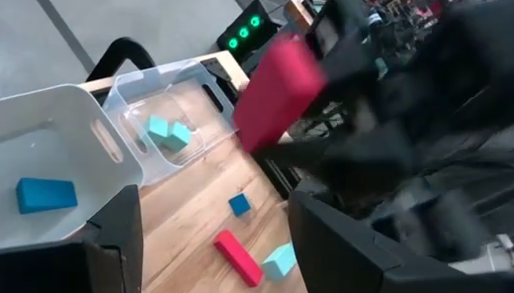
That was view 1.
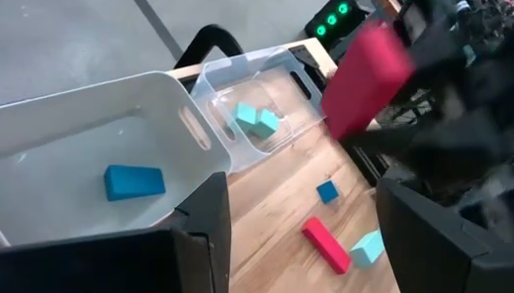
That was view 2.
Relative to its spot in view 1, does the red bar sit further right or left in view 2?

Right.

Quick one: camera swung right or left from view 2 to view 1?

Right.

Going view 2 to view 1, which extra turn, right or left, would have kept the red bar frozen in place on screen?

Left.

